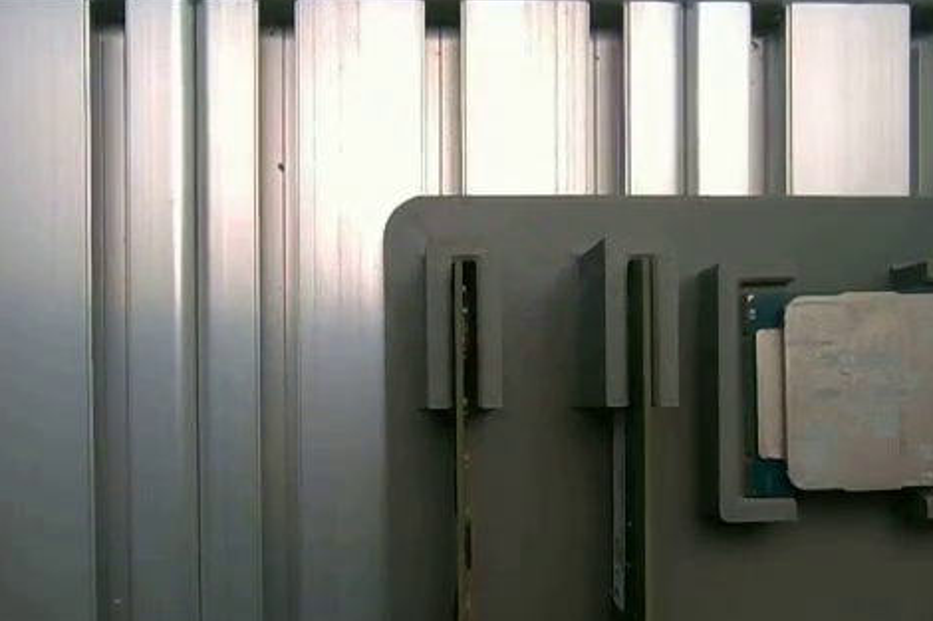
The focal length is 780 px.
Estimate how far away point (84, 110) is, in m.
0.18
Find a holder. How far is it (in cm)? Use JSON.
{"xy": [544, 544], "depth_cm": 18.2}
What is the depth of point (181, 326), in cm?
18.6
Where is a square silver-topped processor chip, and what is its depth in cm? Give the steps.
Location: (874, 391)
Edges: (864, 292), (864, 491)
Size in pixels = 491 - 292 = 199 px
Actual size ~ 4.3 cm
Depth = focal length * actual size / size in pixels = 780 * 4.3 / 199 = 16.9 cm
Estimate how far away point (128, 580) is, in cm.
18.6
